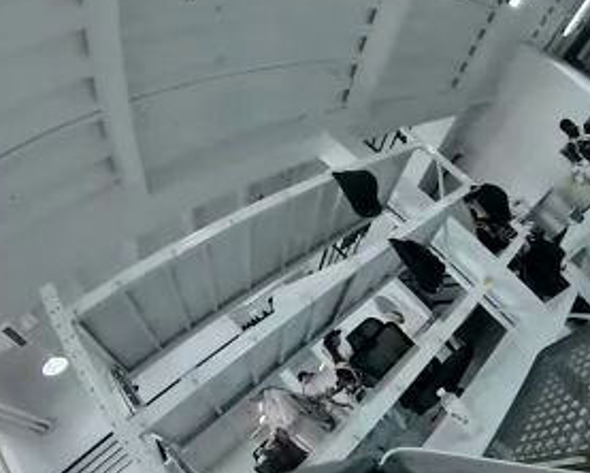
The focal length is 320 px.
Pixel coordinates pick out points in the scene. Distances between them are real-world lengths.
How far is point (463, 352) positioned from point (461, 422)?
1019 millimetres

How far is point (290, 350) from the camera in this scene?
4.307 ft

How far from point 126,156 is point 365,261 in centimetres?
137.8

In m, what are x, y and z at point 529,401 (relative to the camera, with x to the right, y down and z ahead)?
(0.681, 0.476, 0.698)

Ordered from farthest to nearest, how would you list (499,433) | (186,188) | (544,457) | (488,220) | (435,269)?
1. (186,188)
2. (488,220)
3. (435,269)
4. (499,433)
5. (544,457)

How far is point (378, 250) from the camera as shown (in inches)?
48.00

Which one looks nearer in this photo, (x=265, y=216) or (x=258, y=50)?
(x=265, y=216)

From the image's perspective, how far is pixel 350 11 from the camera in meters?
1.991

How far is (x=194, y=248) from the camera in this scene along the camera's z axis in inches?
48.11

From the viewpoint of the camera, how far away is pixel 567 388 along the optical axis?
569mm

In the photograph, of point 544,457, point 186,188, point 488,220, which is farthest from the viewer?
point 186,188

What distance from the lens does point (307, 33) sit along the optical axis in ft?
6.383

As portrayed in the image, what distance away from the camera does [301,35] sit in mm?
1937

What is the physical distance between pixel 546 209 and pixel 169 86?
3721 mm

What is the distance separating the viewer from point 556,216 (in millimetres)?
2990

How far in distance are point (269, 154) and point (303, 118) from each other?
18.54 inches

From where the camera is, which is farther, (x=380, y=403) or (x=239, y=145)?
(x=239, y=145)

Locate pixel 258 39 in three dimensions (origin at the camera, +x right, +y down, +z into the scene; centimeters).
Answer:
(-24.4, -111.4, 181.2)

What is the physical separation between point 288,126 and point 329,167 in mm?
428

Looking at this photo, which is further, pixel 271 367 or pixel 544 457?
pixel 271 367

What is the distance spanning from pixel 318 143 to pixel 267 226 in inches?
45.57

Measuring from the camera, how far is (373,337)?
218.6 centimetres

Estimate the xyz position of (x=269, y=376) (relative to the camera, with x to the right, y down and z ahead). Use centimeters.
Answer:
(-12.7, 57.9, 130.0)
